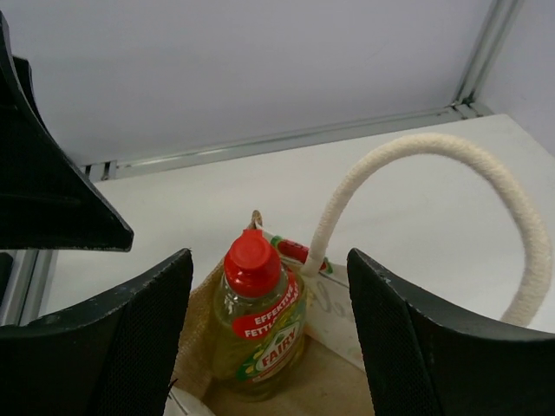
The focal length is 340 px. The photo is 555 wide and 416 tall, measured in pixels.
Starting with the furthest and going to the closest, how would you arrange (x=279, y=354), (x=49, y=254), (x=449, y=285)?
(x=49, y=254) → (x=449, y=285) → (x=279, y=354)

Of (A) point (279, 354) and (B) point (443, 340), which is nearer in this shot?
(B) point (443, 340)

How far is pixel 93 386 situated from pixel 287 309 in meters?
0.143

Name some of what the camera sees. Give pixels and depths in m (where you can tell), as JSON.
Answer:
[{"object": "white rope handle", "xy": [432, 145]}, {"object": "red cap", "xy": [252, 263], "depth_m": 0.163}]

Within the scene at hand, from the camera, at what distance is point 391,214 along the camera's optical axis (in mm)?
439

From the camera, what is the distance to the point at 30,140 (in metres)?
0.153

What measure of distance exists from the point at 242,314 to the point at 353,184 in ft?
0.299

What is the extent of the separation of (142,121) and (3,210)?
427 millimetres

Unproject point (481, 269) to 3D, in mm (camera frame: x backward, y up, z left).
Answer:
(-385, -68, -234)

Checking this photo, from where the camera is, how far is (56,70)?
18.30 inches

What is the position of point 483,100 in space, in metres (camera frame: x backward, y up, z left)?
(-0.609, 0.199, -0.374)

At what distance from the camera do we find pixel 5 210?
6.06 inches

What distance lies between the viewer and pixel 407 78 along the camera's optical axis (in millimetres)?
590

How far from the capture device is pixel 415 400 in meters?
0.080

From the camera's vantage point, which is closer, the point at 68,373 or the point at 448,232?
the point at 68,373

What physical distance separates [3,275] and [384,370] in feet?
1.466

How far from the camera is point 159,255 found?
0.405 meters

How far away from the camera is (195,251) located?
40.8 centimetres
